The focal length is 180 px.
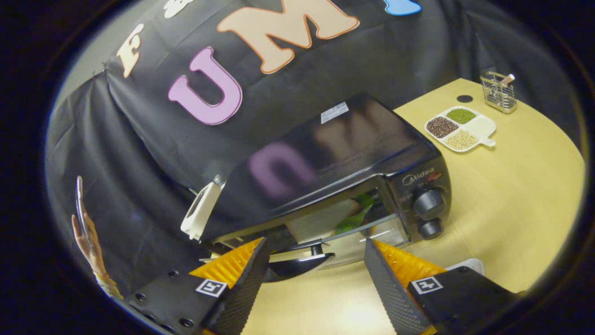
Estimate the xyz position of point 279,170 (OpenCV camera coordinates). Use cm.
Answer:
(-2.4, 0.4, 23.6)

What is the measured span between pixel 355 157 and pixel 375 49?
0.516 m

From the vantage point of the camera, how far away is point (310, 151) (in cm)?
22.2

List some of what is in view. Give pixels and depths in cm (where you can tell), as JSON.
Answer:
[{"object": "food", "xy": [358, 212]}, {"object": "black toaster oven", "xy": [337, 180], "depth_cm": 14.9}, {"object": "black cloth wall", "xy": [141, 146]}, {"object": "pale wooden table", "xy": [519, 197]}, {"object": "small wire holder", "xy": [498, 91]}, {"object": "dark handle", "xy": [299, 260]}]

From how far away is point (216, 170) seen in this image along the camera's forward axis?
79.8cm

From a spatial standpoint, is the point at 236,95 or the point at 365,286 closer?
the point at 365,286

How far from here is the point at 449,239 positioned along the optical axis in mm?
184

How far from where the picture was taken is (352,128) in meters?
0.205

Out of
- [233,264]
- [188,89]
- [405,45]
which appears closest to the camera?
[233,264]

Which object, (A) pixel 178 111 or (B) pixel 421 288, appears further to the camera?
(A) pixel 178 111

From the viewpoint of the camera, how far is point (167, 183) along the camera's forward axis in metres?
0.765

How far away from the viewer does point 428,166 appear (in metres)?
0.110

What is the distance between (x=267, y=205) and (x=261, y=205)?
1.3 cm

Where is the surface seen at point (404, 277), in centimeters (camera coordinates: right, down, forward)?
(5.6, 7.0, 7.1)

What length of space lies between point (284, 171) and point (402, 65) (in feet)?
1.842

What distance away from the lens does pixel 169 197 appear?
2.438ft

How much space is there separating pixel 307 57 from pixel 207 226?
55.2 centimetres

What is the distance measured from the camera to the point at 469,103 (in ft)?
1.081
